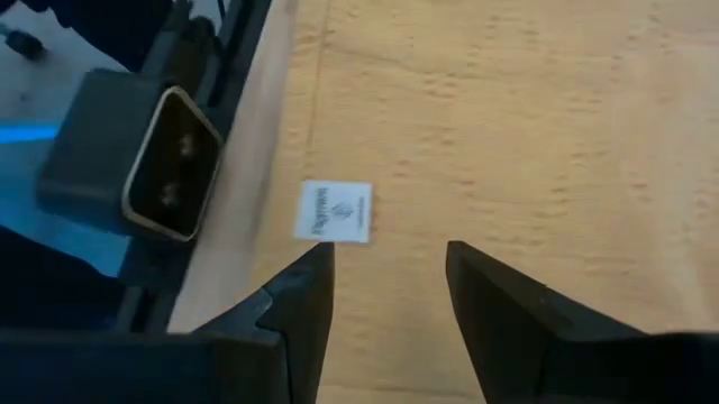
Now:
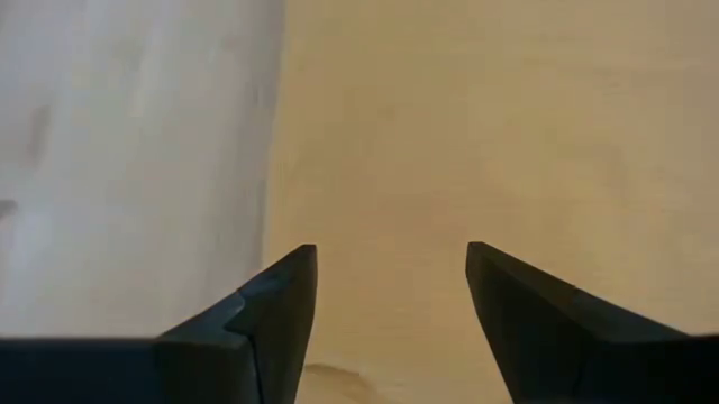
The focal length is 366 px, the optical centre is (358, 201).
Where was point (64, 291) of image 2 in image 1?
[626, 284]
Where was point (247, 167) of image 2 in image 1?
out of view
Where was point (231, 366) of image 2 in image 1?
on the gripper
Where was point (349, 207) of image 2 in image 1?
out of view
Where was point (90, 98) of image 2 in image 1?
[590, 51]
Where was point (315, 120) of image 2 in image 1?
out of view
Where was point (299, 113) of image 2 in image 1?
out of view
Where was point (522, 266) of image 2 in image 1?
on the gripper
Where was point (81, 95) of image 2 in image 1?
[579, 48]
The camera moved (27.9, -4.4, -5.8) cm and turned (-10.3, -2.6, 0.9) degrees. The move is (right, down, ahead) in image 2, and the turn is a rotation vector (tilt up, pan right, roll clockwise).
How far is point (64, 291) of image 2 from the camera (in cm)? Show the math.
Same point in image 1: (626, 284)
Lens distortion: small
Without the rotation = (626, 284) rotated by (10.3, 2.6, -0.9) degrees = (646, 214)
Parallax in x = 646 - 64 = 582 px
Pixels from centre = 646 - 358 = 288 px
Depth = (focal length * move right - pixels from centre * move ahead) / parallax = (366 * 27.9 - 288 * (-5.8)) / 582 = (10211.4 - (-1670.4)) / 582 = 11881.8 / 582 = 20.4 cm
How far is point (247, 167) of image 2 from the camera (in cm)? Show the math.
Same point in image 1: out of view, so can't triangulate
Depth by eye: about 20.8 cm
